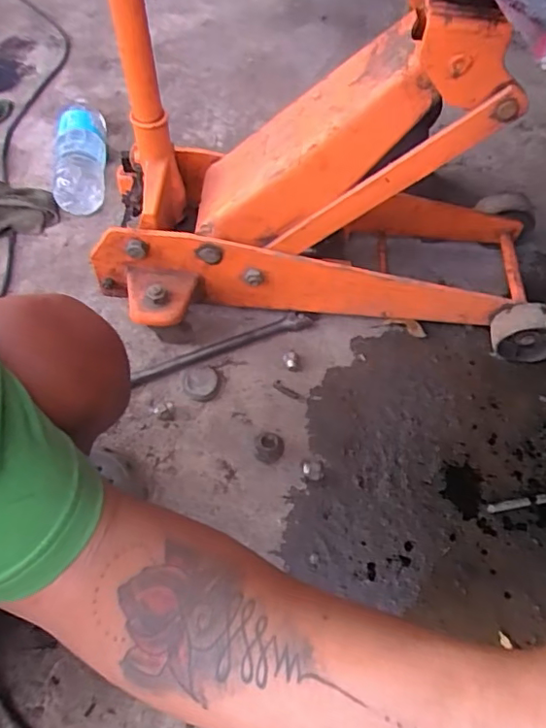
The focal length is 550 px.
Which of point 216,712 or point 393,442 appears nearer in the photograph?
point 216,712

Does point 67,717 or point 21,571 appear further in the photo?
point 67,717

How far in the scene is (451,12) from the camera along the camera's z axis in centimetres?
50.4

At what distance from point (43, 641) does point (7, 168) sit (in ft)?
2.499

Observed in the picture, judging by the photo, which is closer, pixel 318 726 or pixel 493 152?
pixel 318 726

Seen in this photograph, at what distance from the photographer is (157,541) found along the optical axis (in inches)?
11.42

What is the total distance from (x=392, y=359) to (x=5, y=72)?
0.947 m

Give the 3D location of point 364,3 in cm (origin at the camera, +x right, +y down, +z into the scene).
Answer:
(21.3, -83.7, 128.2)

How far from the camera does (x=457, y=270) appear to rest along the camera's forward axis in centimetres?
92.3

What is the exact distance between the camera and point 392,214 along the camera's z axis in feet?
2.845

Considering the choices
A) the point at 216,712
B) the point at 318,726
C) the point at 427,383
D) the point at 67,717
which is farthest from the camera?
the point at 427,383

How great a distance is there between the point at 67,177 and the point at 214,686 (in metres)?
0.819

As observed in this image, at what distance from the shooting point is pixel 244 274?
0.740 meters

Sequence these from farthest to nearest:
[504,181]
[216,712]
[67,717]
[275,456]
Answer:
[504,181] → [275,456] → [67,717] → [216,712]

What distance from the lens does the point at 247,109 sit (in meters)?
1.081

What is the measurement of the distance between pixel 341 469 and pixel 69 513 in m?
0.495

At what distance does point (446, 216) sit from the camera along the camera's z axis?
86.4 cm

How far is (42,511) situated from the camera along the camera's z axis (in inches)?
10.19

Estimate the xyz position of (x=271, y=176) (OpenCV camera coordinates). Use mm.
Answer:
(-2, -221, 651)

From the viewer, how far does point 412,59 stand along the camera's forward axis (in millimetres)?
542

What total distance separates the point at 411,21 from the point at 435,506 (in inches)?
21.89

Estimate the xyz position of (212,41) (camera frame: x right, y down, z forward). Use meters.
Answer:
(-0.135, -0.717, 1.227)

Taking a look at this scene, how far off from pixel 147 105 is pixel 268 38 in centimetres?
75.9
